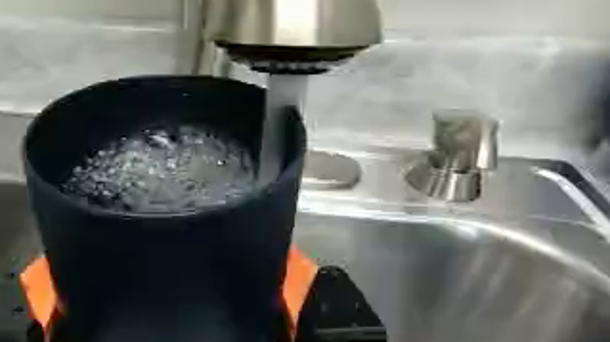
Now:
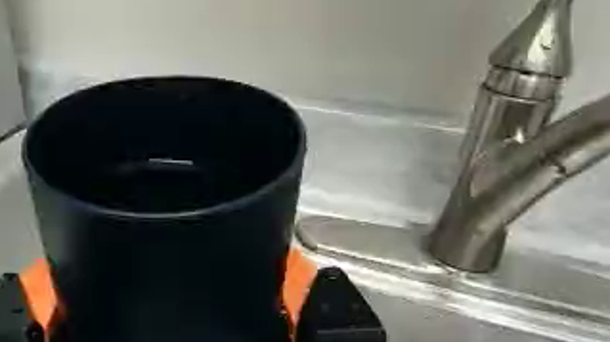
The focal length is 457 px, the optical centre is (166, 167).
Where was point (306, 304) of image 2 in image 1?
on the gripper
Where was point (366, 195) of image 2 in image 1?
hidden
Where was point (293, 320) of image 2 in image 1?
on the gripper
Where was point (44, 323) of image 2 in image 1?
on the gripper
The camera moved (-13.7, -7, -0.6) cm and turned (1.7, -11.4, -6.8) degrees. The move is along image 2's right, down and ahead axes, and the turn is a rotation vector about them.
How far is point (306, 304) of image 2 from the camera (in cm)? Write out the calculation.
Same point in image 1: it moves with the camera, so can't triangulate
Estimated depth ≈ 12.9 cm
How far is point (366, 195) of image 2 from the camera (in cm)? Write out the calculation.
Same point in image 1: hidden, so can't triangulate
Estimated depth ≈ 47.2 cm
